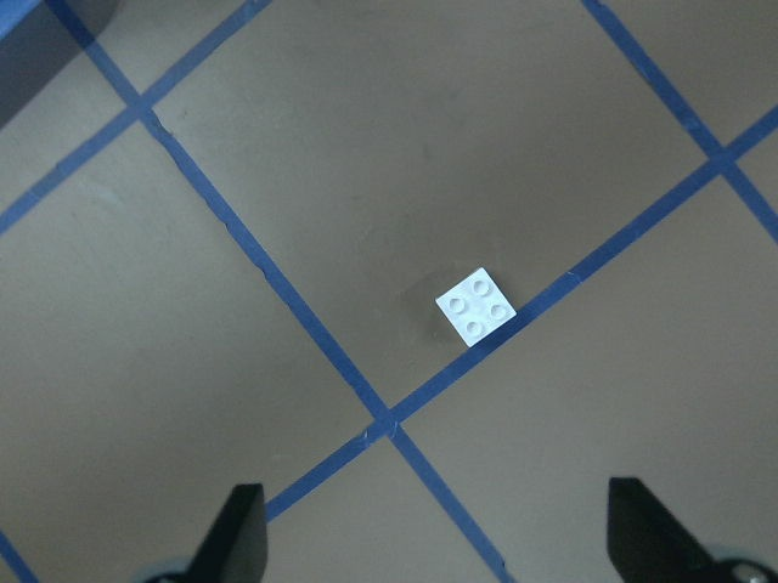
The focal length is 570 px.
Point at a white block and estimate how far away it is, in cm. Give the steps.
Location: (477, 309)
Endpoints: (458, 283), (492, 330)
Size in the image = √((492 − 458)² + (330 − 283)²) = 58 px
Actual size ≈ 3.2 cm
Depth = focal length × actual size ÷ size in the image = 570 × 3.2 ÷ 58 = 31.4 cm
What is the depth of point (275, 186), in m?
0.33
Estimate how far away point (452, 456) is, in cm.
32.7
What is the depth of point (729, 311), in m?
0.31
